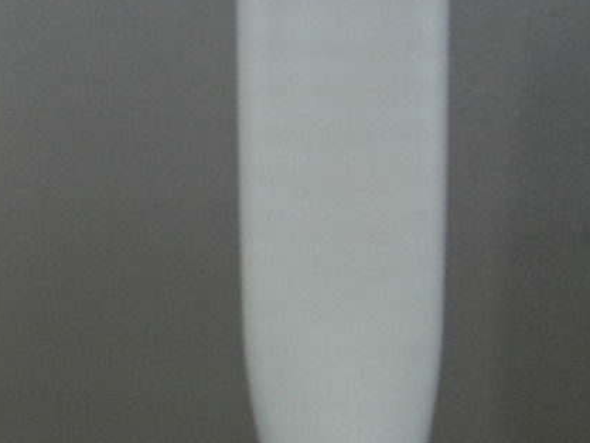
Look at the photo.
Find the depth of pixel (307, 207). Measure in inches. No need to be exact. Return JSON.
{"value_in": 4}
What's the range from the camera to pixel (386, 105), in inches? No need to be exact. Return JSON.
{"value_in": 4}
Need depth of pixel (177, 188) from the camera. Measure in inches. No need to be exact. Return JSON.
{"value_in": 9}
What's the depth to pixel (211, 96), in inches? No need to be exact. Return JSON.
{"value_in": 9}
How far does pixel (89, 220) lie from the point of view of this shot, in inches? No need to be exact. Return JSON.
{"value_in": 10}
Depth to pixel (29, 231), please. Measure in inches. No need to be exact. Return JSON.
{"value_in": 10}
In this image, is pixel (201, 262) over 17 inches away from the camera? Return JSON.
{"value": false}
